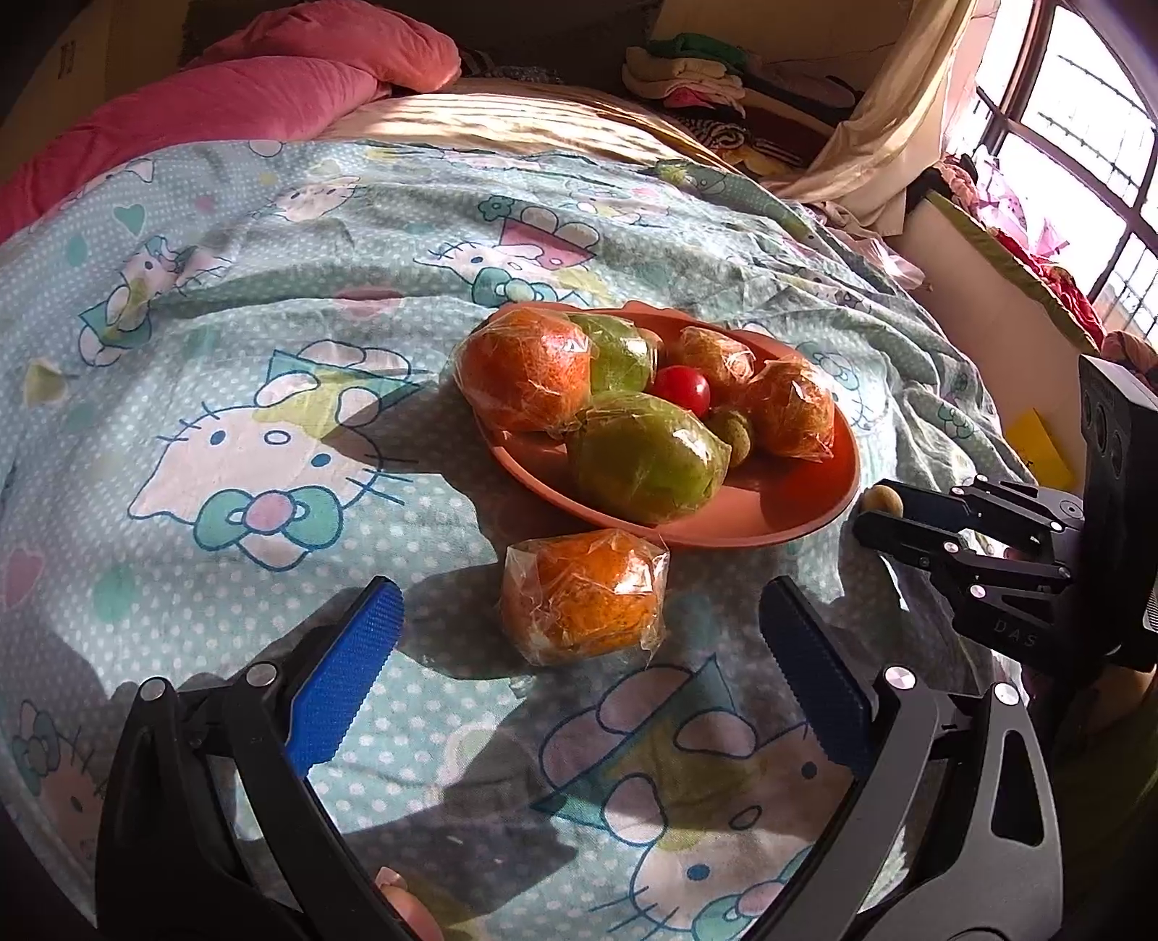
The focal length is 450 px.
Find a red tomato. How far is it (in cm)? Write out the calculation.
Pixel: (682, 388)
Endpoints: (657, 373), (710, 400)
Apparent size = sqrt((710 - 657)**2 + (400 - 373)**2) = 59 px
True size ~ 2.3 cm
Distance from the camera = focal length * true size / apparent size = 450 * 2.3 / 59 = 17.5 cm
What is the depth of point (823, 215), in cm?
121.8
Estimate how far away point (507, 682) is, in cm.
10.9
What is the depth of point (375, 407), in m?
0.154
